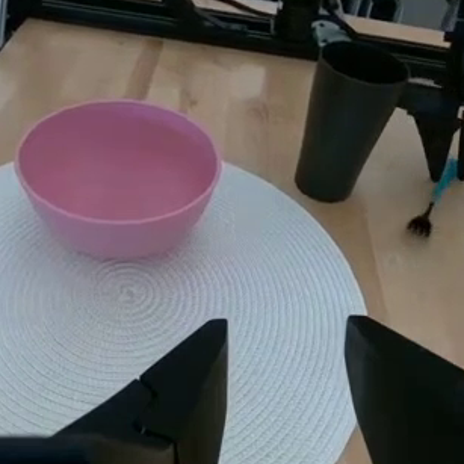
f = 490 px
- depth to the pink bowl: 42.5 cm.
- the black cup tip-to-tip length: 14.1 cm.
- the black cup width (real): 6.6 cm.
- Euclidean distance the pink bowl near (120, 163) to the black cup near (365, 68): 23.3 cm.
